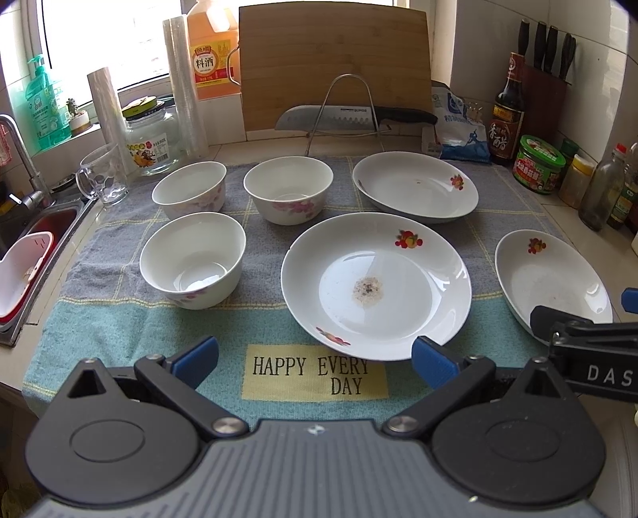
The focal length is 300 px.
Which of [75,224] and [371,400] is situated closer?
[371,400]

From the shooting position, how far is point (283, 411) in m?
0.217

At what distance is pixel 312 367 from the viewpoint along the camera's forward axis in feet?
0.803

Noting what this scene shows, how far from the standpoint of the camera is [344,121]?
0.490 m

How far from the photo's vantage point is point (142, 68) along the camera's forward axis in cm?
54.6

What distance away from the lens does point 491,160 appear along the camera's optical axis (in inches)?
20.62

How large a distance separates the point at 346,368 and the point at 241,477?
0.209m

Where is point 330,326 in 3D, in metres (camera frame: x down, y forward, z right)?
(0.053, 0.261, 0.013)

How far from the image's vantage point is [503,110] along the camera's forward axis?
436 mm

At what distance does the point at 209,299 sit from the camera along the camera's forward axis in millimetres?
261

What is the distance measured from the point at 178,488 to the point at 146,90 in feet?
2.693

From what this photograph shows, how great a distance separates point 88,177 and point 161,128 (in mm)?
164

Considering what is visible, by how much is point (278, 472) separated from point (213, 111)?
2.098 feet

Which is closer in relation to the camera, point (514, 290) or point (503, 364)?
point (503, 364)

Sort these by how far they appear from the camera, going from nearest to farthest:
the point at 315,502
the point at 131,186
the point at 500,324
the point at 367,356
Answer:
the point at 315,502 < the point at 367,356 < the point at 500,324 < the point at 131,186

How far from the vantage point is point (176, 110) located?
1.528 ft

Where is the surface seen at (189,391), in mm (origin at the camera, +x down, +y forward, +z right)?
(34, 72, -35)

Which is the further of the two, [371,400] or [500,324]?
[500,324]

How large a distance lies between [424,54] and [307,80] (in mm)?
239

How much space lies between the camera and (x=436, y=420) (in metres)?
0.061

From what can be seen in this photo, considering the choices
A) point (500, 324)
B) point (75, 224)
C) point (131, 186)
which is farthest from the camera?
point (131, 186)

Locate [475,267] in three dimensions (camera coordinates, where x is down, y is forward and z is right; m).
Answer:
(0.001, 0.316, 0.190)

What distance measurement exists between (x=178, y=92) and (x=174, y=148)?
4.60 inches
